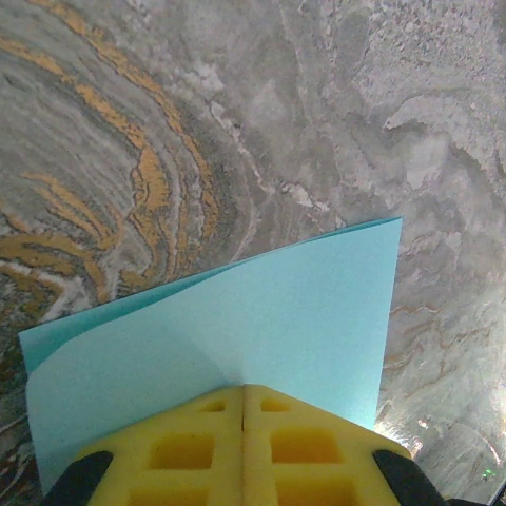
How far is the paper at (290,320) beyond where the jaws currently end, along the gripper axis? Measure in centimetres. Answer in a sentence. The approach-axis offset between the TCP and the paper at (290,320) is 1.2 centimetres.
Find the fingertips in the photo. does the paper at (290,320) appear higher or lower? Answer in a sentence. The paper at (290,320) is higher in the photo.
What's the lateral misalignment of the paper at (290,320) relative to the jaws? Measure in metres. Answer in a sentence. The side-to-side move that centers the gripper on the paper at (290,320) is 0.012 metres to the right.
